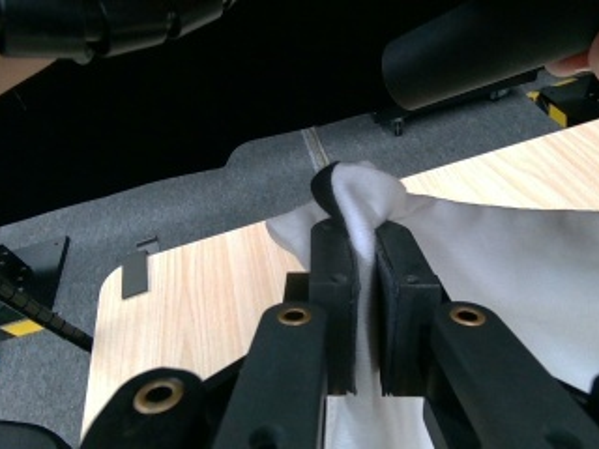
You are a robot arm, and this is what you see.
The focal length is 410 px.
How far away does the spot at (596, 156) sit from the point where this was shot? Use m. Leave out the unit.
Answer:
0.324
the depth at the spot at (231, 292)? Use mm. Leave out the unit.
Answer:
307
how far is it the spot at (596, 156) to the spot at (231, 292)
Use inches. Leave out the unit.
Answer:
12.5
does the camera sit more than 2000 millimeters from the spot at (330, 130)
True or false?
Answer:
false
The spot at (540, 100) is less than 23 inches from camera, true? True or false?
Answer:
false
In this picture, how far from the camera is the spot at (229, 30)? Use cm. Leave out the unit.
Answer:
98.7
